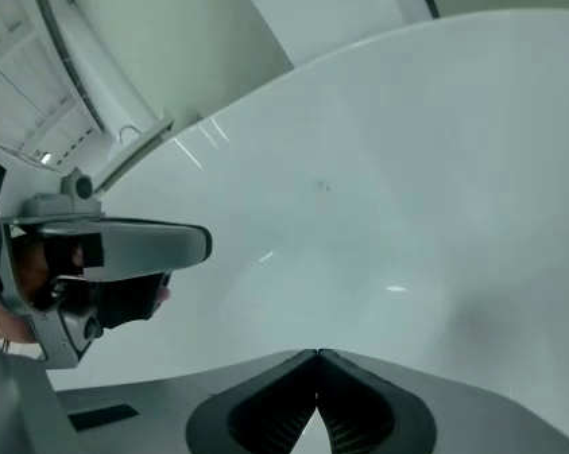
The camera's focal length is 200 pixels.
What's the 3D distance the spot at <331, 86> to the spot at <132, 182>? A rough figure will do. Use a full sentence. distance from the spot at <331, 86> to the spot at <132, 182> is roughly 31 inches
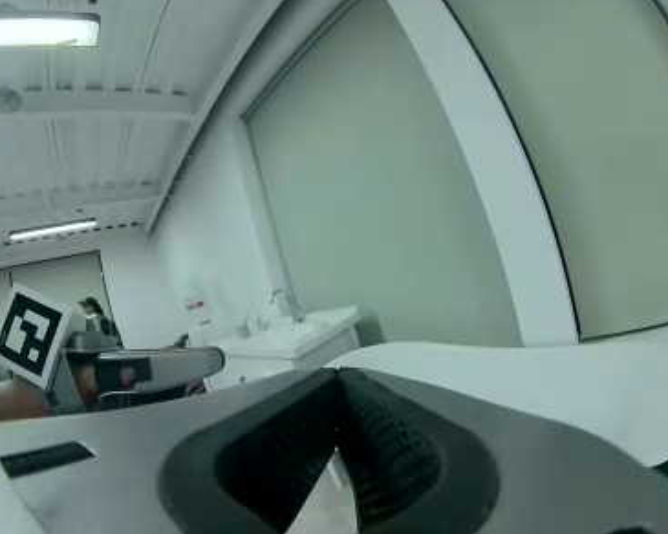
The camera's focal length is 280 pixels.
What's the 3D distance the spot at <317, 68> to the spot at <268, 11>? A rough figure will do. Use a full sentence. distance from the spot at <317, 68> to the spot at <268, 11> is roughly 19 inches
